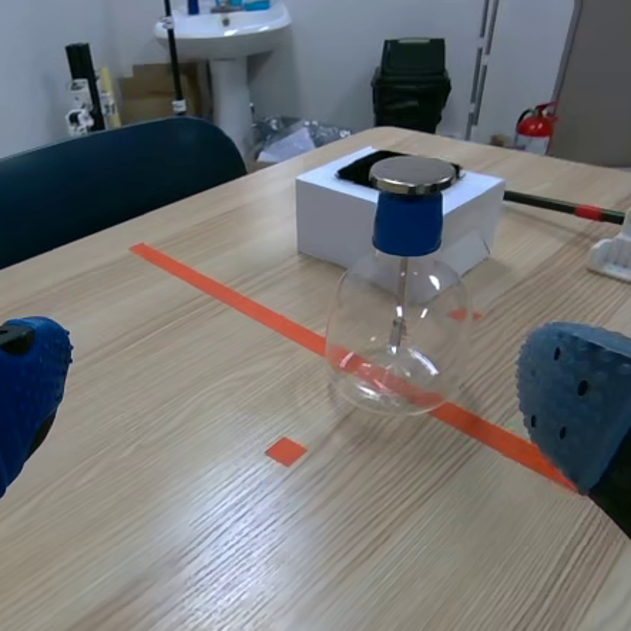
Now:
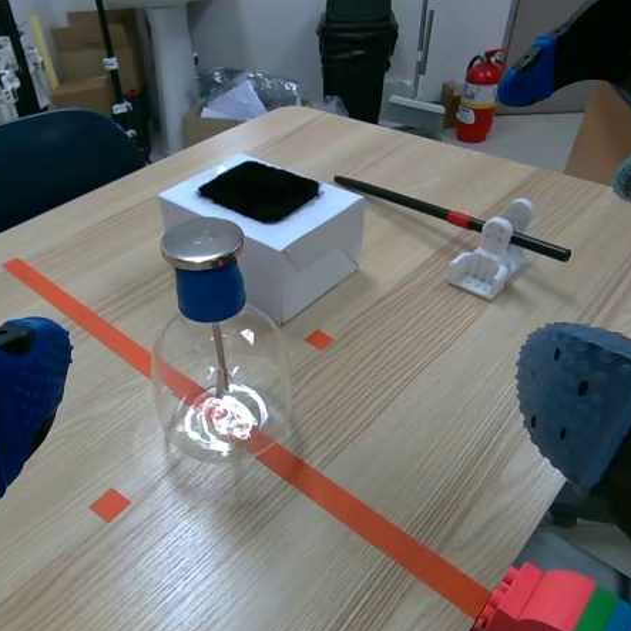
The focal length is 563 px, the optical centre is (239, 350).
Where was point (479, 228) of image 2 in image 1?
[614, 218]
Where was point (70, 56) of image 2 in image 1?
[134, 103]
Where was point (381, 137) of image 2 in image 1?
[481, 152]
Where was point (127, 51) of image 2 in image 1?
[188, 100]
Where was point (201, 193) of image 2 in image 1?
[340, 175]
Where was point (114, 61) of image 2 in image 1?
[183, 104]
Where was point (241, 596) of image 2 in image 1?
[447, 536]
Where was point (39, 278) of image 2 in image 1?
[167, 260]
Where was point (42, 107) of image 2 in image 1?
hidden
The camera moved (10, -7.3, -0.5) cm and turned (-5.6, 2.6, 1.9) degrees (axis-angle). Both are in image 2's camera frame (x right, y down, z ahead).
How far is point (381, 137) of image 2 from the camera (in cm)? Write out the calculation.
In image 1: (481, 152)
Lens distortion: small
Without the rotation = (481, 152) rotated by (5.6, -2.6, -1.9) degrees = (453, 84)
Shift in x = 453 - 381 = 72 px
Pixels from centre = 453 - 239 = 214 px
Depth = (focal length * move right - pixels from centre * move ahead) / shift = (563 * 10 - 214 * (-0.5)) / 72 = (5630 - (-107)) / 72 = 5737 / 72 = 79.7 cm
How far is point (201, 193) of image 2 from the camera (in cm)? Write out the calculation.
In image 1: (340, 175)
Lens distortion: small
Without the rotation = (340, 175) rotated by (5.6, -2.6, -1.9) degrees = (310, 111)
Shift in x = 310 - 201 = 109 px
Pixels from centre = 310 - 239 = 71 px
Depth = (focal length * move right - pixels from centre * move ahead) / shift = (563 * 10 - 71 * (-0.5)) / 109 = (5630 - (-35.5)) / 109 = 5665.5 / 109 = 52.0 cm
